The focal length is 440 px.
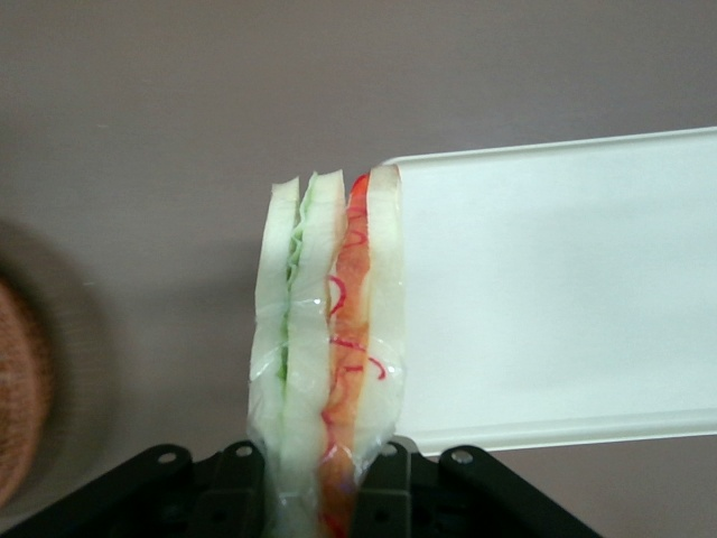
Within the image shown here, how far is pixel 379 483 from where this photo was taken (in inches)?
3.86

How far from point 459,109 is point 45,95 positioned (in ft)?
1.178

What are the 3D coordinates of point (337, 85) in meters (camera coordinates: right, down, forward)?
(-0.020, -0.160, 0.367)

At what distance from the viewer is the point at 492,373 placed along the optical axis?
0.390 metres

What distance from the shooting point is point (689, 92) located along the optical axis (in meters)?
0.357

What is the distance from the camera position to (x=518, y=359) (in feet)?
1.275

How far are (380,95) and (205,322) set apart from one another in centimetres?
25.3

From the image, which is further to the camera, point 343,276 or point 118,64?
point 118,64

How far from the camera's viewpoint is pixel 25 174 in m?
0.385

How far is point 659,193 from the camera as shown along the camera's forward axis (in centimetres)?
36.7

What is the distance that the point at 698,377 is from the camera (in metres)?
0.387

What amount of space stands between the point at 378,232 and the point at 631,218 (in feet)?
1.049

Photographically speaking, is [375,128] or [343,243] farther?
[375,128]

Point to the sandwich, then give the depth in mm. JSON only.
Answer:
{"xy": [327, 335], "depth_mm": 123}

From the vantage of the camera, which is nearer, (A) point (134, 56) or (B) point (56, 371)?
(A) point (134, 56)

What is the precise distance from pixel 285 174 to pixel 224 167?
5.4 cm

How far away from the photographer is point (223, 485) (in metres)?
0.097

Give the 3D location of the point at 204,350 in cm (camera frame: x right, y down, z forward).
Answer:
(-14.5, 7.0, 39.9)
